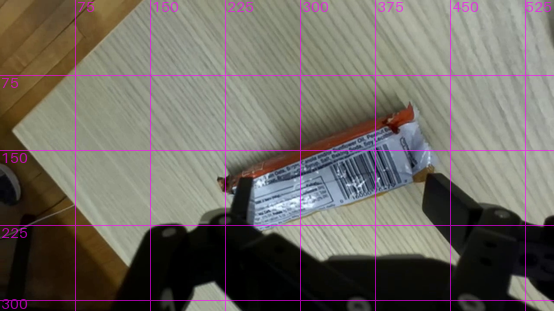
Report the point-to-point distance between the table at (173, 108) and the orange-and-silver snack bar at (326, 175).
approximately 0.108 meters
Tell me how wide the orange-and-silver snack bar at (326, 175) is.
approximately 0.039 meters
